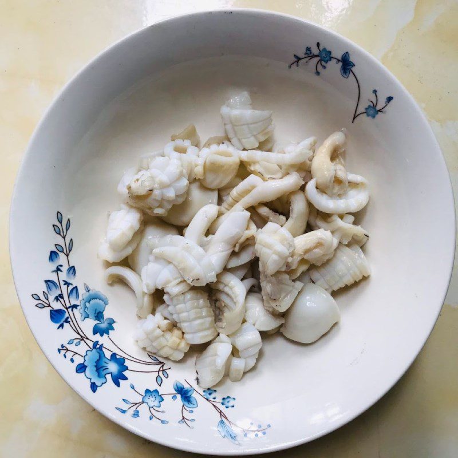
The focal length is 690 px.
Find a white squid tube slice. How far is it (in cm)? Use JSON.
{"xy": [133, 285], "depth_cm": 35.1}
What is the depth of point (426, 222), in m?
0.339
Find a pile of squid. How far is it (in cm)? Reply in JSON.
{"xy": [235, 241], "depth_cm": 34.2}
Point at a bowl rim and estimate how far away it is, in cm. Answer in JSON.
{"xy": [331, 35], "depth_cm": 33.5}
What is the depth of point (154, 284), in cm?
34.3
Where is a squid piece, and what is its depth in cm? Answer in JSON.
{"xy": [275, 157], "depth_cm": 35.2}
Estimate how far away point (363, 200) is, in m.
0.354
